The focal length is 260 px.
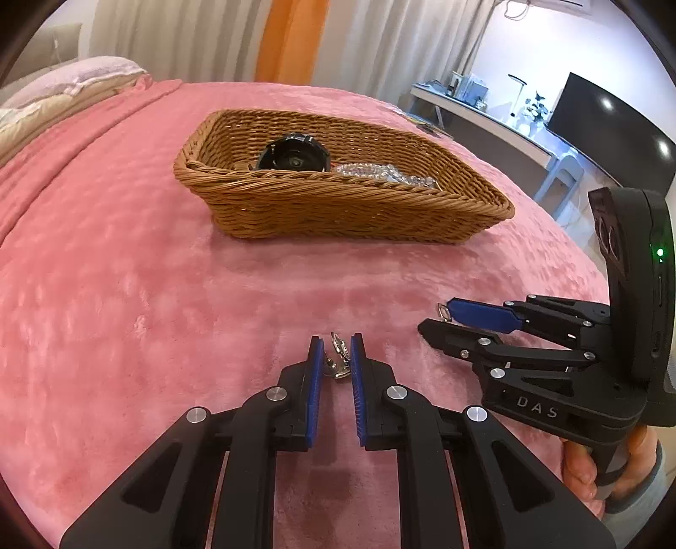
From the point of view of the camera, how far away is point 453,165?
274 mm

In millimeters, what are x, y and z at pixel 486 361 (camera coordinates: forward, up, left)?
(109, -41, -74)

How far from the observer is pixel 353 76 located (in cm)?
155.5

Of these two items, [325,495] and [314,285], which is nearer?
[325,495]

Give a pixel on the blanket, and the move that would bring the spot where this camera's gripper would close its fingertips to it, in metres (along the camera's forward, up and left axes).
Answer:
(127, 296), offset (-0.013, 0.025, 0.125)

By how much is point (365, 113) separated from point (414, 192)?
70.6 cm

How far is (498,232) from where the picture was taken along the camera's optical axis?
0.300m

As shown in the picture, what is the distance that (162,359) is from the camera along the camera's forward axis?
0.102 m

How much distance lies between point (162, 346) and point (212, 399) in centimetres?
3.9

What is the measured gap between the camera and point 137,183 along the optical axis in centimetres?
19.6

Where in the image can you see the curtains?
[380,42]

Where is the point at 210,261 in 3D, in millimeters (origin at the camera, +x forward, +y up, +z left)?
(153, 11, 82)

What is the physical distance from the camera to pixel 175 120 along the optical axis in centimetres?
35.7

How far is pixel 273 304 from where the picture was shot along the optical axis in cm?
14.3

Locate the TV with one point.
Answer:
(613, 127)

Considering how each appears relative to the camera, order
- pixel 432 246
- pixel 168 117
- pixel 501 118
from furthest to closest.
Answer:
pixel 501 118 → pixel 168 117 → pixel 432 246

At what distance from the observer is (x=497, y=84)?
54.13 inches

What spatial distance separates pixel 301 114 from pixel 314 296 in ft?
0.720

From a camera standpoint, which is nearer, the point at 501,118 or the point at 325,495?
the point at 325,495

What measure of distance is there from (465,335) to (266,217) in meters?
0.141
